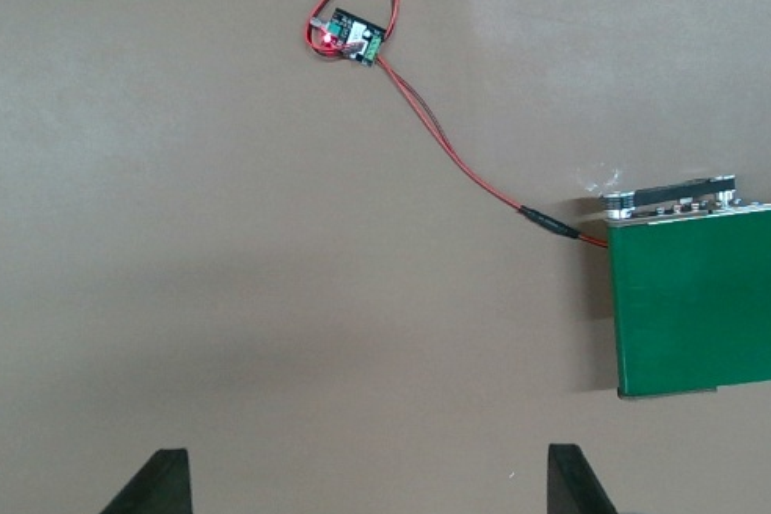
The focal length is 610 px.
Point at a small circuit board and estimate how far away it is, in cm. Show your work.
Pixel: (354, 35)
Edge pixels: (326, 25), (379, 49)
Span in the image = sqrt((379 - 326)**2 + (49 - 25)**2) = 58 px
Real span ~ 5.1 cm
Distance from the camera = focal length * real span / span in the image = 610 * 5.1 / 58 = 53.6 cm
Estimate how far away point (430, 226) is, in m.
0.569
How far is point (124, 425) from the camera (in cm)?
60.3
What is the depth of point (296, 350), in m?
0.589
